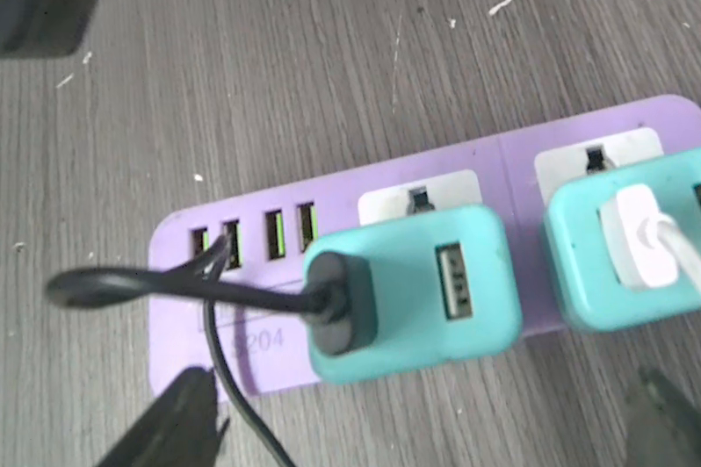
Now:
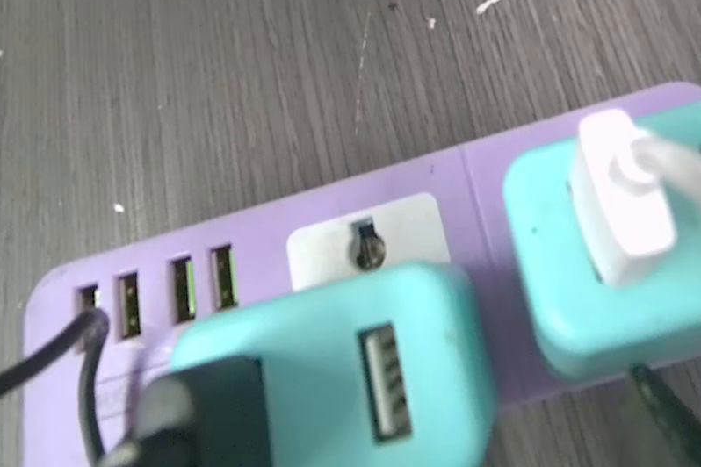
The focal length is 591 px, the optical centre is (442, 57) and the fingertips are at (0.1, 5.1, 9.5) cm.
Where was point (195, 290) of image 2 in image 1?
[284, 236]
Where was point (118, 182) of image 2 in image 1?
[196, 156]
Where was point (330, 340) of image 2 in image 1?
[417, 250]
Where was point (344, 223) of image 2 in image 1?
[404, 190]
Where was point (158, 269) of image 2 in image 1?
[256, 217]
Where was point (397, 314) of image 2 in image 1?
[462, 237]
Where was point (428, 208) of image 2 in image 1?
[470, 181]
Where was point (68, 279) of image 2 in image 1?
[184, 222]
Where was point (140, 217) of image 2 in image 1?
[217, 184]
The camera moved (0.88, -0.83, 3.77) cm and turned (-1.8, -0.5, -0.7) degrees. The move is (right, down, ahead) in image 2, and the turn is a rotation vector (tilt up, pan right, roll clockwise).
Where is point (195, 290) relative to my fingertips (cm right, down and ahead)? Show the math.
In image 1: (284, 236)
Lens distortion: small
Without the rotation = (284, 236) rotated by (1.8, 0.5, 0.7) degrees = (289, 214)
Disparity in x = 289 - 195 = 94 px
Pixels from centre = 289 - 442 = -153 px
Depth = (focal length × move right - pixels from centre × move ahead) / disparity = (591 × 0.88 - (-153) × 3.77) / 94 = (520.08 - (-576.81)) / 94 = 1096.89 / 94 = 11.7 cm
Right of the camera ≈ -4.9 cm
Down from the camera ≈ 4.3 cm
From the fingertips = (right, down, depth) - fingertips = (-4.9, 4.3, 11.7) - (0.1, 5.1, 9.5) = (-5.0, -0.8, 2.2) cm
If I closed now, would that point be between the fingertips? no
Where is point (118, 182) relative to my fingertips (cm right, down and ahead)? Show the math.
In image 1: (196, 156)
Lens distortion: small
Without the rotation = (196, 156) rotated by (1.8, 0.5, 0.7) degrees = (202, 134)
Disparity in x = 202 - 118 = 84 px
Pixels from centre = 202 - 442 = -240 px
Depth = (focal length × move right - pixels from centre × move ahead) / disparity = (591 × 0.88 - (-240) × 3.77) / 84 = (520.08 - (-904.8)) / 84 = 1424.88 / 84 = 17.0 cm
Right of the camera ≈ -9.4 cm
Down from the camera ≈ 3.3 cm
From the fingertips = (right, down, depth) - fingertips = (-9.4, 3.3, 17.0) - (0.1, 5.1, 9.5) = (-9.5, -1.8, 7.5) cm
If I closed now, would that point be between the fingertips? no
